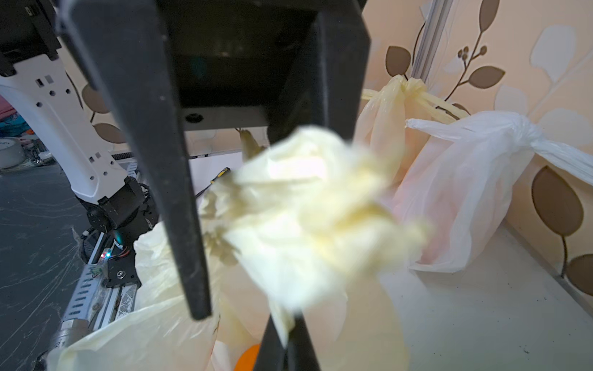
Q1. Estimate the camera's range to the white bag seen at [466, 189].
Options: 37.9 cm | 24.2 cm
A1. 37.9 cm

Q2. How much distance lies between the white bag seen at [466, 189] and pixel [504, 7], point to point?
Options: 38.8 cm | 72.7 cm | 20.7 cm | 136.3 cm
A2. 38.8 cm

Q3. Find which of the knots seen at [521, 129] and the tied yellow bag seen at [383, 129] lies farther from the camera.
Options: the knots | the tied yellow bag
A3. the tied yellow bag

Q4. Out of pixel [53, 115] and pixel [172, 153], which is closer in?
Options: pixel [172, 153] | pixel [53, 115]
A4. pixel [172, 153]

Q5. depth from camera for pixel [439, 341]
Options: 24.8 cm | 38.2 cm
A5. 38.2 cm

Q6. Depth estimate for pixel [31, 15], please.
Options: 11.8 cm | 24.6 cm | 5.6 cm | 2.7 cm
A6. 24.6 cm

